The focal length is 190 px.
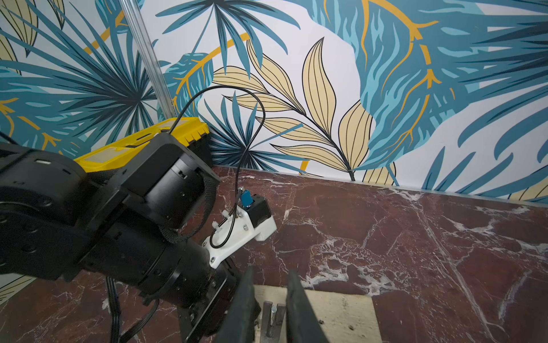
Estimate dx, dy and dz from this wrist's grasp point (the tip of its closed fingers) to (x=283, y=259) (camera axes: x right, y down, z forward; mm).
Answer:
(26, 114, 278)

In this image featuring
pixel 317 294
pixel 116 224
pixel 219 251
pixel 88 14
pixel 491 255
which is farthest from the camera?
pixel 88 14

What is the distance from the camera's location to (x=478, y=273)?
0.304 metres

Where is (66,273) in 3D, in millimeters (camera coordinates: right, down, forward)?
(-155, 74, 146)

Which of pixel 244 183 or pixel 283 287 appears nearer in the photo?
pixel 283 287

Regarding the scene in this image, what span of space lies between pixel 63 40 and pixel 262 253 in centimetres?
69.4

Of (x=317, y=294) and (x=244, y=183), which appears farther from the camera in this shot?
(x=244, y=183)

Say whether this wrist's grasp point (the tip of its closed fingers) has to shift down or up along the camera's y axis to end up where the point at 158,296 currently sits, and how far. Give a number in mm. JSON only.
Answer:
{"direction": "down", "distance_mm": 58}

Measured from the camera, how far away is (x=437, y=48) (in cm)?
38.1

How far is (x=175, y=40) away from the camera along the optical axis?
2.007 feet

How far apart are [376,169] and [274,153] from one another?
1.011 feet

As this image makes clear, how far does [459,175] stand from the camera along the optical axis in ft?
1.507

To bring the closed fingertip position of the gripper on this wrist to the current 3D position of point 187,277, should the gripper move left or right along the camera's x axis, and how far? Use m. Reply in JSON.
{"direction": "left", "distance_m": 0.081}

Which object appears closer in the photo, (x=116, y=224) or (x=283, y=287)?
(x=116, y=224)

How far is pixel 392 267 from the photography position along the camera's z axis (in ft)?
1.090

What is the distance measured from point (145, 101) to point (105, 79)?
12.3cm

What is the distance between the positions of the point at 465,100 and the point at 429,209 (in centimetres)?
22.4

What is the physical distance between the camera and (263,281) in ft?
1.124

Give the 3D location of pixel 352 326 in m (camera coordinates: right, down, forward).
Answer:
(0.104, 0.184, 0.240)

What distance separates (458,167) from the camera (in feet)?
1.487

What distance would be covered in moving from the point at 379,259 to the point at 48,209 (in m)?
0.425

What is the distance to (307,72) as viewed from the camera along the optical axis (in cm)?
49.8

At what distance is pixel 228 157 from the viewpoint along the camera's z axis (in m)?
0.743

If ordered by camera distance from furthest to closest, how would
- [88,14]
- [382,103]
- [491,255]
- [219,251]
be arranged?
[88,14]
[382,103]
[491,255]
[219,251]

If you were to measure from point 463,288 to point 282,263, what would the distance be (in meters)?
0.279

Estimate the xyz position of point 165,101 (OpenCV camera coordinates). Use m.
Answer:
(-0.393, -0.236, 0.729)

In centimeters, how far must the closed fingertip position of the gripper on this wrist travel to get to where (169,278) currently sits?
13.3
